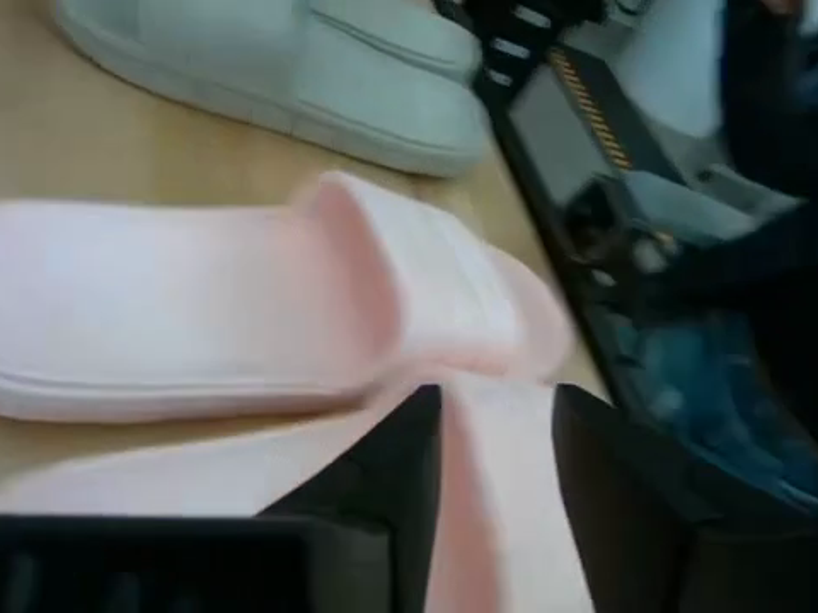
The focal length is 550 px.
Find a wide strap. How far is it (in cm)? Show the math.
Pixel: (229, 41)
Edges: (145, 48), (300, 48)
Apparent size = 300 - 145 = 155 px
True size ≈ 7.3 cm
Depth = focal length × true size / apparent size = 550 × 7.3 / 155 = 25.9 cm
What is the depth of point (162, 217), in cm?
21.1
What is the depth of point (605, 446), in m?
0.08
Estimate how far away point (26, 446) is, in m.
0.17
